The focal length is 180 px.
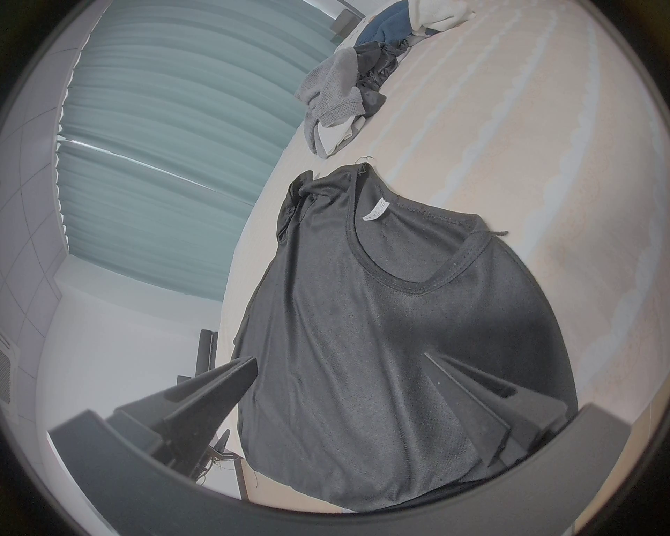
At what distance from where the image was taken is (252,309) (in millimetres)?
436

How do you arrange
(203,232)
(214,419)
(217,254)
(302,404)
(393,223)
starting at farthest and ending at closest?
(217,254), (203,232), (302,404), (393,223), (214,419)

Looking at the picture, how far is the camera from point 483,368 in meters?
0.075

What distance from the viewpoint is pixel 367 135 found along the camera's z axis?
0.253m

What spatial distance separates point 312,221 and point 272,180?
83.7 centimetres

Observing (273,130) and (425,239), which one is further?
(273,130)

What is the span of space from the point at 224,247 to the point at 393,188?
6.959 feet

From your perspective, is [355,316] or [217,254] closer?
[355,316]

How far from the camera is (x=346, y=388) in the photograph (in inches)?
5.94

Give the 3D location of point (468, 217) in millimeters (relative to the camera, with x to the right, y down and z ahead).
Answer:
(95, -36, 109)

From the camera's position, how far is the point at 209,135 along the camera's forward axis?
1056 millimetres

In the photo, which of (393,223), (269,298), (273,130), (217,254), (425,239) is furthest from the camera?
(217,254)

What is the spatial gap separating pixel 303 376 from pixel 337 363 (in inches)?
2.70

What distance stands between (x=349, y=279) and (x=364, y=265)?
2.3 centimetres

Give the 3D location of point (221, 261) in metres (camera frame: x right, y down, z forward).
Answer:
(-1.369, -0.086, 1.966)

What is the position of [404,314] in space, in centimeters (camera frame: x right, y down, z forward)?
(5.3, 3.5, 13.1)

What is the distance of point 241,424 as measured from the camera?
1.087 feet

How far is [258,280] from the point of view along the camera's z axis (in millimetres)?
487

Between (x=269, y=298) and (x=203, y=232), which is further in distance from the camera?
(x=203, y=232)

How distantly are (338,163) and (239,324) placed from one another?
558 mm

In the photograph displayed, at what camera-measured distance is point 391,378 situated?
11.9 centimetres

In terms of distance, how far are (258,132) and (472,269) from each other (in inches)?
65.61

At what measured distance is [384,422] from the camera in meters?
0.108
